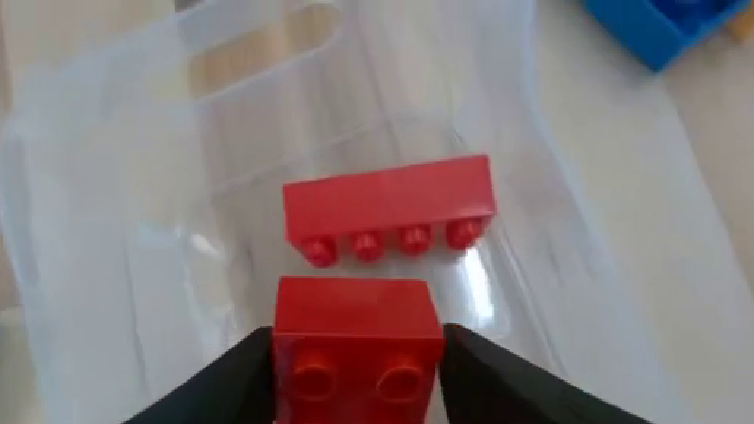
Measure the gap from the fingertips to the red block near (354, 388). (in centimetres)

approx. 1.5 cm

